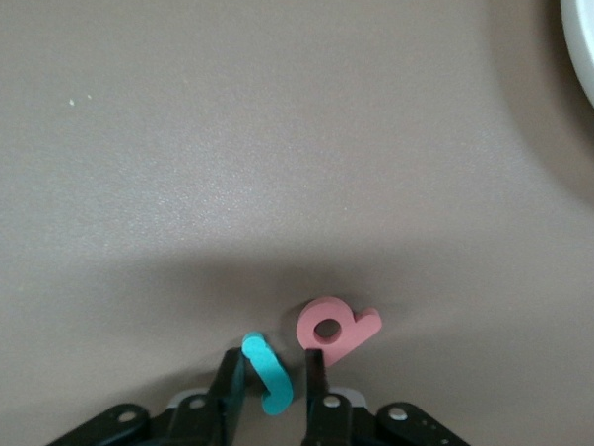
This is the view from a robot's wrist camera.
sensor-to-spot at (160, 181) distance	158 millimetres
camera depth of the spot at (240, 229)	162 millimetres
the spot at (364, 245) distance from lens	170 millimetres
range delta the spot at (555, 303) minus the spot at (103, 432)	82 millimetres
